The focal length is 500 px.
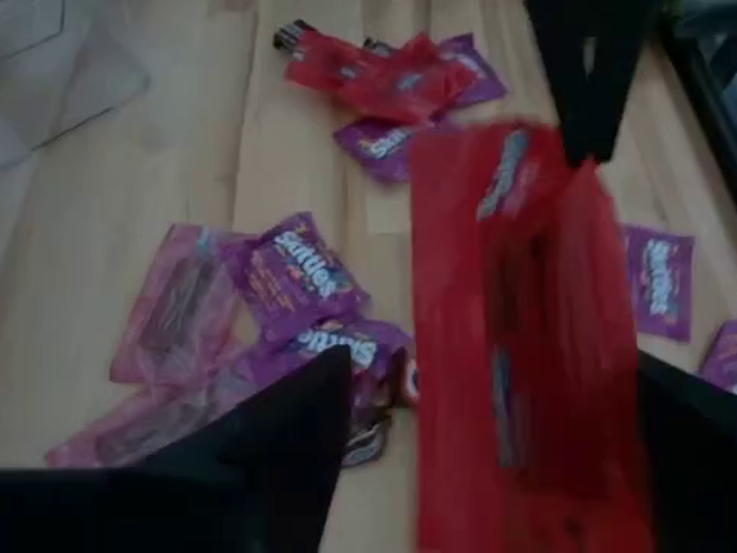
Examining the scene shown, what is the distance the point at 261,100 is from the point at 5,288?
0.714ft

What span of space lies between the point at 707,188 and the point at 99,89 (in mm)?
489

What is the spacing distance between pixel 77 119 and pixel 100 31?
101 millimetres

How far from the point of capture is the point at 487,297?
0.11 m

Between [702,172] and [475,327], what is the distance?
0.38m

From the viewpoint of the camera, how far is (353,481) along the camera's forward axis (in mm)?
276

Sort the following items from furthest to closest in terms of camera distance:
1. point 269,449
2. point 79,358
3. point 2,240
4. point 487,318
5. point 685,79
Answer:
point 685,79
point 2,240
point 79,358
point 487,318
point 269,449

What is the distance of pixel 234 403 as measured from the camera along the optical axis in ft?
0.97

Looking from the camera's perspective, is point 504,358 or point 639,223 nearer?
point 504,358

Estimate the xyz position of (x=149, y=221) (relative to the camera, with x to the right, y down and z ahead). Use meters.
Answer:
(-0.147, -0.037, 0.355)

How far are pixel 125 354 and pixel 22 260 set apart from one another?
0.324 feet

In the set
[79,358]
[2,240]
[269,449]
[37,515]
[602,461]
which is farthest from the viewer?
[2,240]

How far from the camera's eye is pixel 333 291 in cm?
31.8

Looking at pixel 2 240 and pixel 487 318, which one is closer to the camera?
pixel 487 318

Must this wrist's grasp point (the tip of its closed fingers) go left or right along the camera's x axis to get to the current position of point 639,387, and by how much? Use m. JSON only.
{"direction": "right", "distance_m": 0.025}

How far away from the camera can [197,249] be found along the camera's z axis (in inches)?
13.54

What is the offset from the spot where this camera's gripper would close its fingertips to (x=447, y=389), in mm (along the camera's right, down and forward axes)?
(-4, 7, 7)

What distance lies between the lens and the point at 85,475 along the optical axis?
39mm

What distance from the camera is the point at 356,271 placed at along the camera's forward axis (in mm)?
338

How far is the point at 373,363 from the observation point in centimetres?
29.2

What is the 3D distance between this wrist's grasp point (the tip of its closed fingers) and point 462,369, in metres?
0.006

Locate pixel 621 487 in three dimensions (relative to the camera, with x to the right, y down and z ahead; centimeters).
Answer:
(4.7, 3.9, 8.8)

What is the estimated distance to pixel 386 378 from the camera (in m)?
0.29

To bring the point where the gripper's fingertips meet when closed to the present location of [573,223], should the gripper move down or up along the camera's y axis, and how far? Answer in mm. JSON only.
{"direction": "up", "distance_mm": 30}

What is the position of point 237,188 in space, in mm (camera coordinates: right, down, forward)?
(-93, -63, 370)

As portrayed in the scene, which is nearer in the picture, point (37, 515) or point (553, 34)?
point (37, 515)
